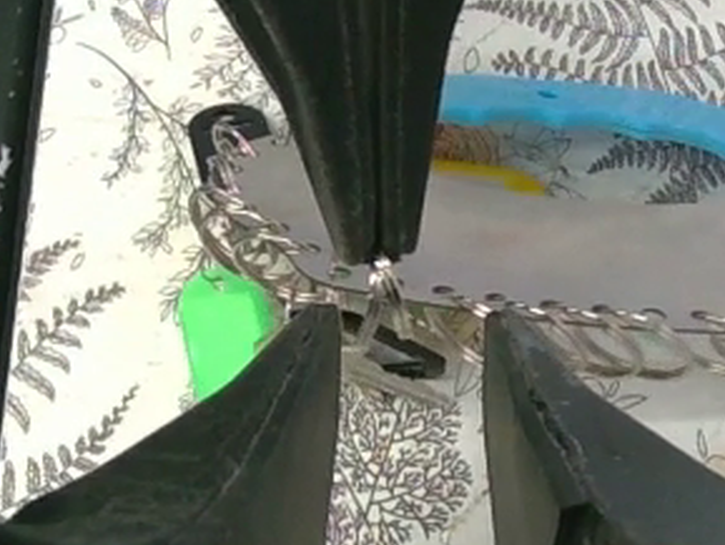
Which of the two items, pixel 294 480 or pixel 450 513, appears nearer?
pixel 294 480

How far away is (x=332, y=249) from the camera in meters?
0.170

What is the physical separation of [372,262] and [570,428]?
7.1 cm

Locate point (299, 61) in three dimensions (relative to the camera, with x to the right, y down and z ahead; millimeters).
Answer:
(-8, -27, 123)

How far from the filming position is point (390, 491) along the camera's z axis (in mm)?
240

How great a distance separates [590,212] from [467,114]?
44 millimetres

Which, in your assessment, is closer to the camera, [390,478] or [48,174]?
[390,478]

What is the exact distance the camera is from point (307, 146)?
0.138 metres

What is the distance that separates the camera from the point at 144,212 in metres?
0.275

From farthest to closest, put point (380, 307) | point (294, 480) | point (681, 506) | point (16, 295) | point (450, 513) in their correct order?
point (16, 295)
point (450, 513)
point (380, 307)
point (294, 480)
point (681, 506)

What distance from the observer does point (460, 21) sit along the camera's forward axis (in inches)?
11.57

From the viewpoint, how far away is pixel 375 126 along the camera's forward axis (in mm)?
136

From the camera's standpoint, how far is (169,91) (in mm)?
290

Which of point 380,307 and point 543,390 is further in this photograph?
point 380,307

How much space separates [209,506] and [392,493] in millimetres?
168

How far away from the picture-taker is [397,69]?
0.128 metres

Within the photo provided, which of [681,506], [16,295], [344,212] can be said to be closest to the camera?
[681,506]

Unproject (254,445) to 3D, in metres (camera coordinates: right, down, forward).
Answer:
(-0.010, 0.016, 0.093)

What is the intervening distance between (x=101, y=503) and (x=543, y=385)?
52 millimetres

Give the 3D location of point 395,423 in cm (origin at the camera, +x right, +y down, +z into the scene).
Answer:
(0.8, 3.7, 24.7)

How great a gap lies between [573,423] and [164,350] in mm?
175

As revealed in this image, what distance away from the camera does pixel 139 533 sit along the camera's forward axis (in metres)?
0.070
